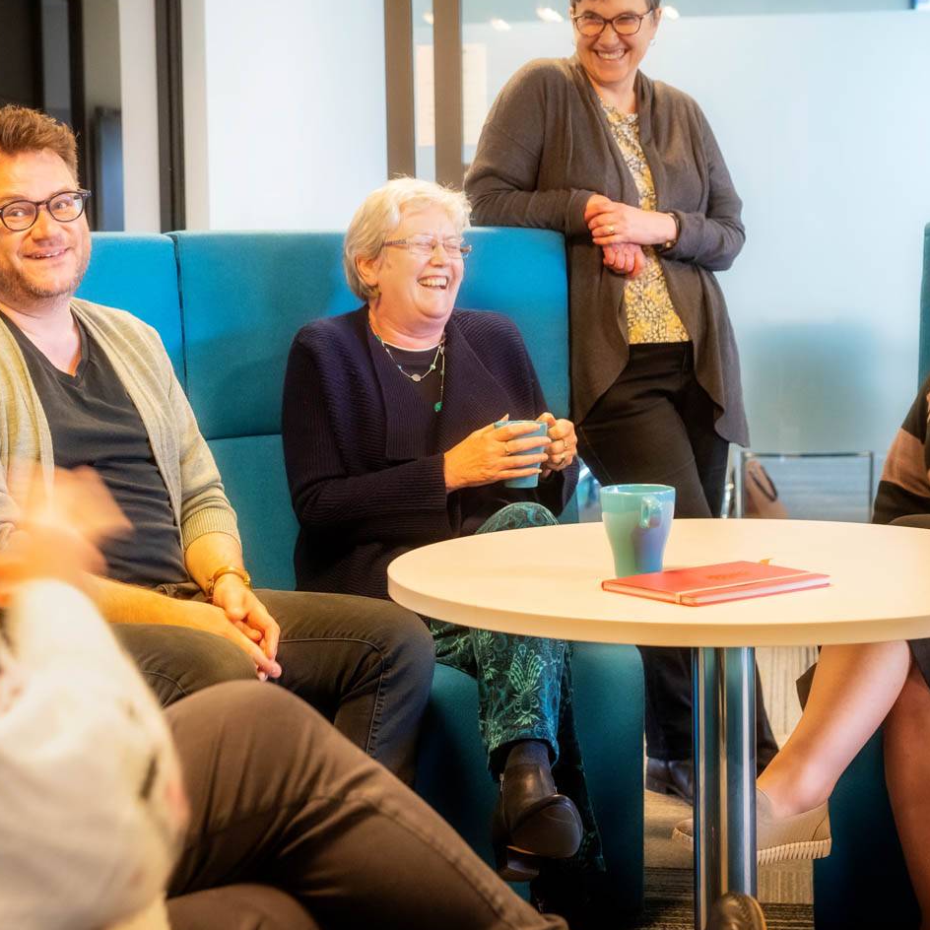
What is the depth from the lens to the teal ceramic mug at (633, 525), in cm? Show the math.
Opposite edges: (637, 483), (637, 575)
True size across the line of sight ≈ 9.8 cm
Apparent size = 575 − 483 = 92 px
Focal length ≈ 1510 px
Distance = focal length × true size / apparent size = 1510 × 9.8 / 92 = 160.8 cm
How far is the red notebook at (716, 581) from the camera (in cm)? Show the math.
Opposite edges: (601, 586), (829, 583)
True size across the line of sight ≈ 23.2 cm
Apparent size = √((829 − 601)² + (586 − 583)²) = 228 px
Distance = focal length × true size / apparent size = 1510 × 23.2 / 228 = 153.6 cm
